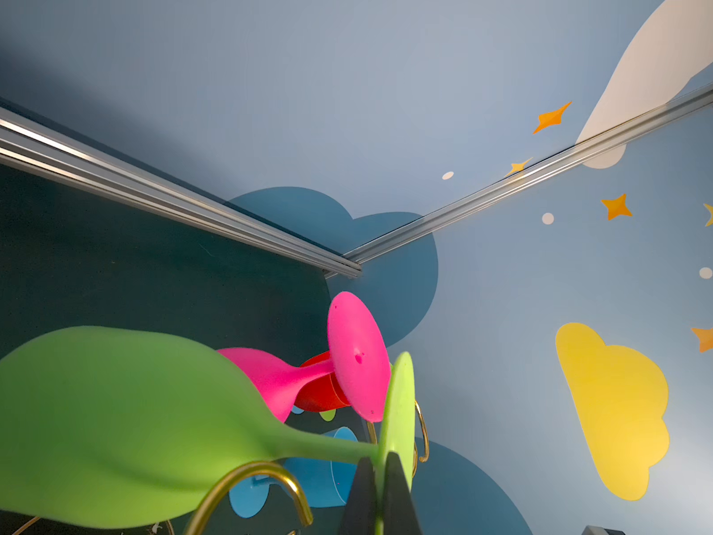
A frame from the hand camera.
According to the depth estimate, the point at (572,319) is 63.7 centimetres from the camera.
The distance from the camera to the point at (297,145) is 43.5 centimetres.
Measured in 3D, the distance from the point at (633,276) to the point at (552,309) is 16.7 centimetres.
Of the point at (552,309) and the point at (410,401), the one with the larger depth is the point at (552,309).
